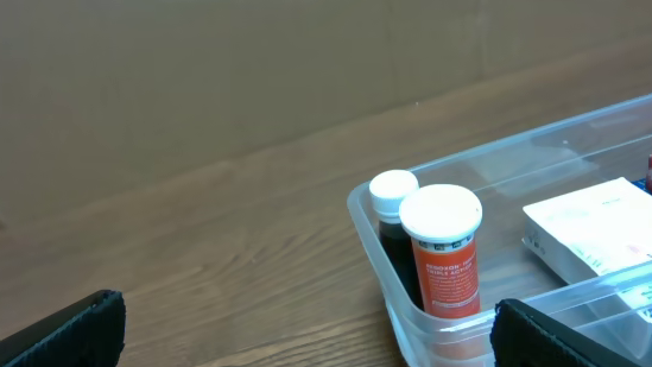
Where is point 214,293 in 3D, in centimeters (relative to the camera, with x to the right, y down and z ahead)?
(-10.3, 10.2, 35.2)

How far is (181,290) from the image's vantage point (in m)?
0.37

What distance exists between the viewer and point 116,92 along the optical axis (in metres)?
0.53

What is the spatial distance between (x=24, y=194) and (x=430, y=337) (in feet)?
2.14

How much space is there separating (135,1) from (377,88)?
365 millimetres

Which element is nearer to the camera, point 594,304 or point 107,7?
point 594,304

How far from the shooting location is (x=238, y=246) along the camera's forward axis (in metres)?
0.41

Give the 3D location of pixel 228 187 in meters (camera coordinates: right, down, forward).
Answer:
(-0.135, 0.005, 0.527)

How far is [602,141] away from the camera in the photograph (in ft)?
0.94

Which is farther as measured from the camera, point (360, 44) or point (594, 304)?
point (360, 44)

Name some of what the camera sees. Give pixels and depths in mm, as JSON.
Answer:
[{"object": "orange-labelled bottle", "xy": [444, 257], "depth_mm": 158}]

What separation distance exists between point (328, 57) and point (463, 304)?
0.47 meters

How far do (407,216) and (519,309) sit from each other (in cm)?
7.9

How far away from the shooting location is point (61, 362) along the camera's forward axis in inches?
2.78

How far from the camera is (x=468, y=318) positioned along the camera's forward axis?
0.16m

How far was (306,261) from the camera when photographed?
1.187ft

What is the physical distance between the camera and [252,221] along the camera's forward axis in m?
0.44

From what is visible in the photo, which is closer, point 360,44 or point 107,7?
point 107,7
